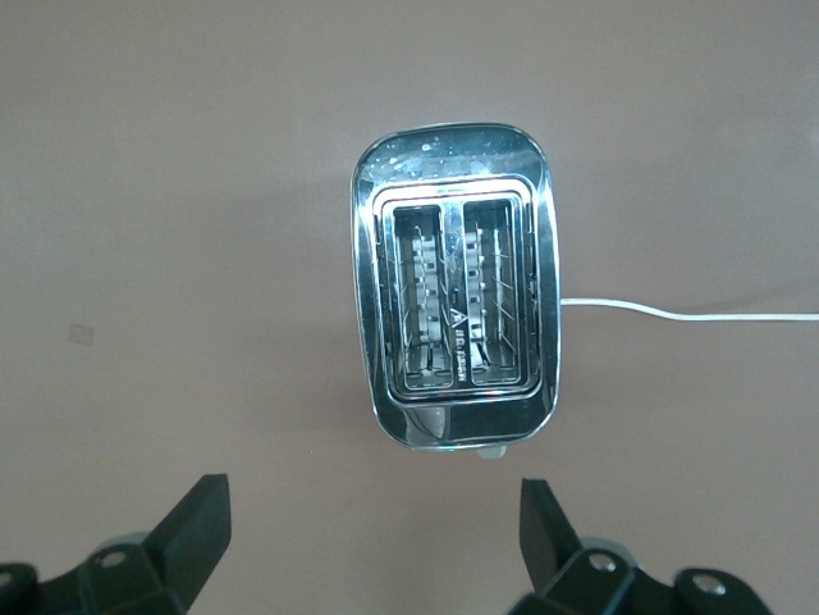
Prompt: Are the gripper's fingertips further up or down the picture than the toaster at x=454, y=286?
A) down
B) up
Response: A

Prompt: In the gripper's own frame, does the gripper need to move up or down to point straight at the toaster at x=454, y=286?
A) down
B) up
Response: B

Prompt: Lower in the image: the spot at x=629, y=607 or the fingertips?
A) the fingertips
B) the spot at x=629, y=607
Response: B

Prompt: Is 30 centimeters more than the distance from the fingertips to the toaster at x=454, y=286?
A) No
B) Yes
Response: B

